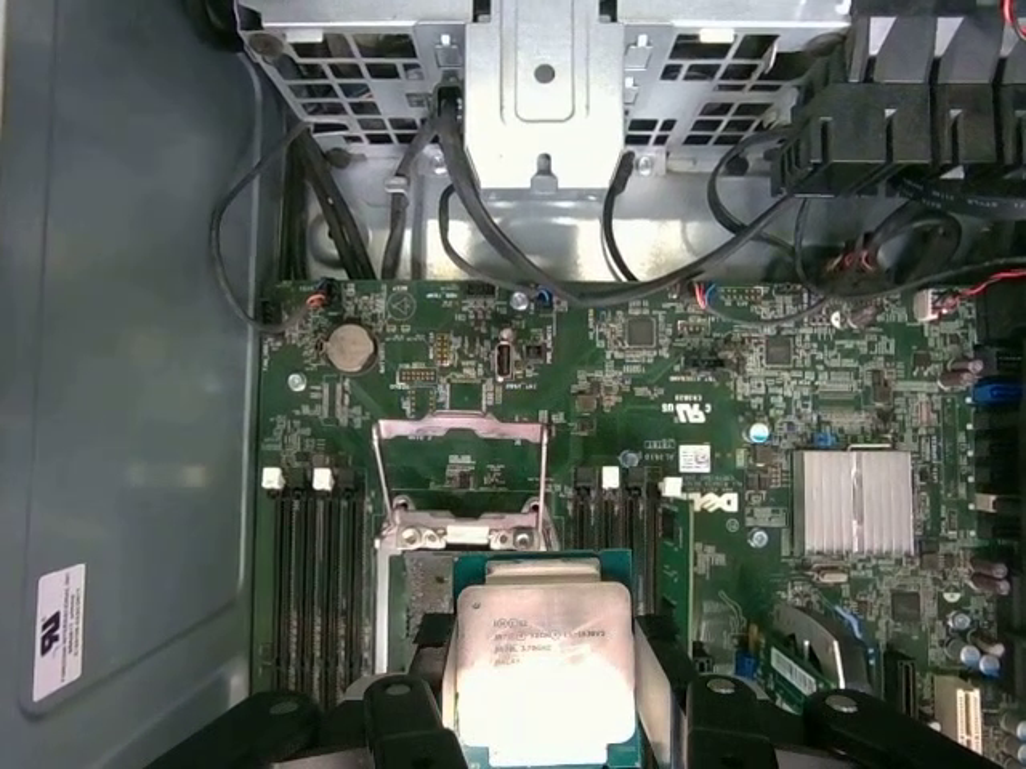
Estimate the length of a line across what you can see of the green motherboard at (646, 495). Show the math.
Real size ≈ 28.9 cm
Endpoints: (265, 488), (969, 501)
Apparent size = √((969 - 265)² + (501 - 488)²) = 704 px
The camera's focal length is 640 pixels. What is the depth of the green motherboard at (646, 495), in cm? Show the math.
Distance from the camera = focal length · real size / apparent size = 640 · 28.9 / 704 = 26.3 cm
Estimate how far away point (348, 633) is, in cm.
26.2
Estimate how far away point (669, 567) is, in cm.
24.4
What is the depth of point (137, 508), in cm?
19.0
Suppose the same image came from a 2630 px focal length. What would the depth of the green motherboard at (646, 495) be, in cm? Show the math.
Distance from the camera = focal length · real size / apparent size = 2630 · 28.9 / 704 = 108.0 cm
